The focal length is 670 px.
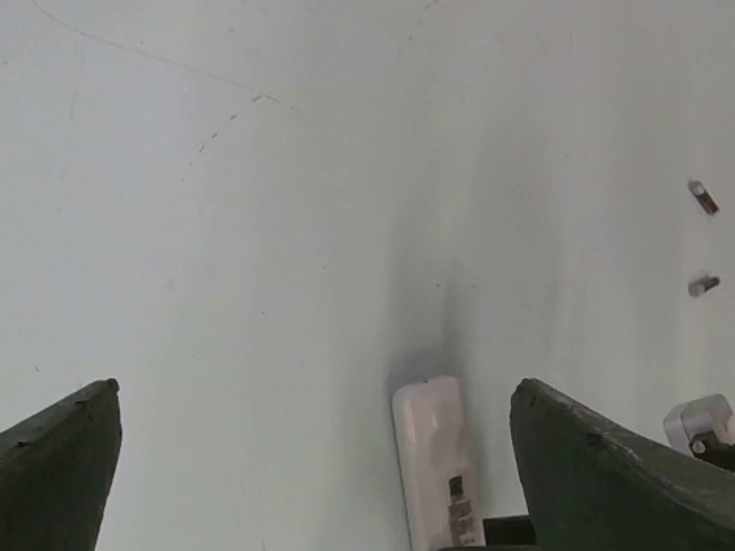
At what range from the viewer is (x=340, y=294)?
15.21 inches

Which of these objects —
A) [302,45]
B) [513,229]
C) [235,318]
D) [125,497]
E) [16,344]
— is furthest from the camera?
[513,229]

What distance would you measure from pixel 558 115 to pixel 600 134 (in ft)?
0.18

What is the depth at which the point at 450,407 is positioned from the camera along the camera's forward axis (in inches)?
16.09

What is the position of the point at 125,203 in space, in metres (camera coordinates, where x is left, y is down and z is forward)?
(0.116, -0.034, 0.314)

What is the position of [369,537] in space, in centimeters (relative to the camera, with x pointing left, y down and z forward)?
(-0.1, 15.3, 38.3)

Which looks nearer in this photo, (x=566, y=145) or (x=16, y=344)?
(x=16, y=344)

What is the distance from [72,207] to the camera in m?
0.30

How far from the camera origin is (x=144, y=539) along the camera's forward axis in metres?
0.30

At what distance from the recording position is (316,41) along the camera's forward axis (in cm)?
39.4

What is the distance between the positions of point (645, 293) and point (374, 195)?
0.30 metres

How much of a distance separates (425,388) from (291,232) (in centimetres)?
12.3

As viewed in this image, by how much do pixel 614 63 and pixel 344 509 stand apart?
0.44m

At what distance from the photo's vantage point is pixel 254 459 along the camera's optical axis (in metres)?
0.34

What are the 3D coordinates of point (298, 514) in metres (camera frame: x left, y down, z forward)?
(0.038, 0.130, 0.355)

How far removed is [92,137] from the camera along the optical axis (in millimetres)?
308

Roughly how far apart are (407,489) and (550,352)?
0.16m

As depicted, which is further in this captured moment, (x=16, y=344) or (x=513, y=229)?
(x=513, y=229)

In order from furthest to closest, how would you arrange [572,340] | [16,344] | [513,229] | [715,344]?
[715,344]
[572,340]
[513,229]
[16,344]

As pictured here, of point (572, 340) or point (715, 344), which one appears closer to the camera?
point (572, 340)

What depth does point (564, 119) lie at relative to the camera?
21.11 inches

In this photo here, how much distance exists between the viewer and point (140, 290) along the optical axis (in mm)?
314
